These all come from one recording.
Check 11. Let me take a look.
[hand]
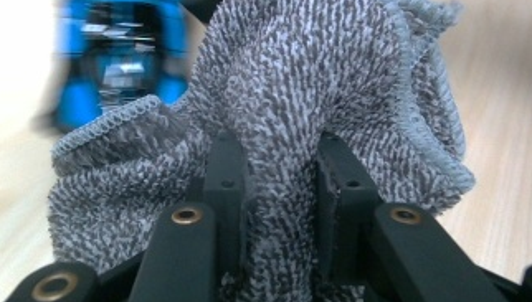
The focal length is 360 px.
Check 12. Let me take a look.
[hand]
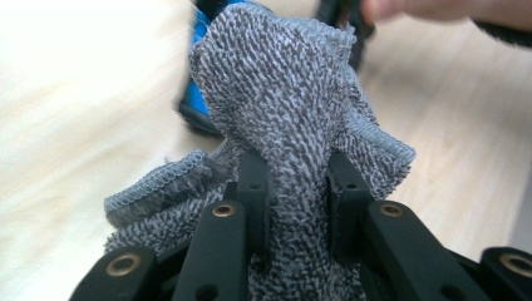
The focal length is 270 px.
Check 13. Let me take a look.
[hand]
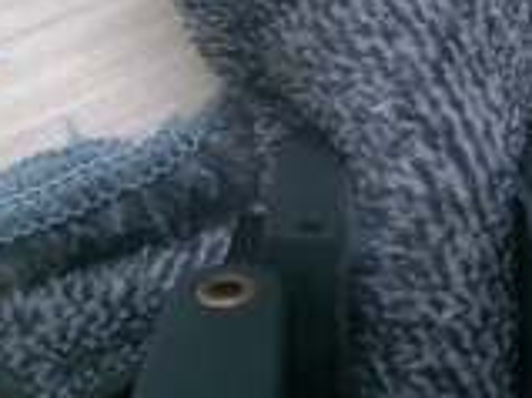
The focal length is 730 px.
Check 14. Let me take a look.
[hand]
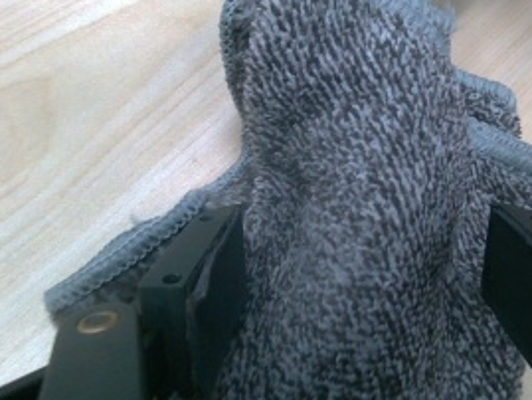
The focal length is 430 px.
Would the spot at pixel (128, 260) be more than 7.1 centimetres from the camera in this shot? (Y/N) Y.
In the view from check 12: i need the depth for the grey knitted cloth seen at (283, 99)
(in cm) Looks like 8 centimetres.
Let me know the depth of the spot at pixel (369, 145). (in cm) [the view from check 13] I'd estimate 7 centimetres.
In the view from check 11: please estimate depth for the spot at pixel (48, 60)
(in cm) The depth is 20 centimetres.
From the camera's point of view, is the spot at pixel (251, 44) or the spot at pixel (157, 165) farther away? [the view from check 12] The more distant is the spot at pixel (157, 165).
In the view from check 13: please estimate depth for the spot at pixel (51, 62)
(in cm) Looks like 13 centimetres.
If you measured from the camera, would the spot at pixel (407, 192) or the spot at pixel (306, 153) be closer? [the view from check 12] Looks like the spot at pixel (306, 153).
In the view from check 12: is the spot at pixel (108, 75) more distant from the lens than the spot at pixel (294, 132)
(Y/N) Y.
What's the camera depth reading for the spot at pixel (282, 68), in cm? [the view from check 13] That's 8 centimetres.
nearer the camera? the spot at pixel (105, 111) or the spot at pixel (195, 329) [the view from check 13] The spot at pixel (195, 329) is closer.
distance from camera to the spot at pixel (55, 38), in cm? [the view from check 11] It's about 21 centimetres away.
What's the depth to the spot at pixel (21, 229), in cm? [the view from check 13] The camera is 9 centimetres from the spot at pixel (21, 229).
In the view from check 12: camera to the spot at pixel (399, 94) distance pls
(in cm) About 26 centimetres from the camera.
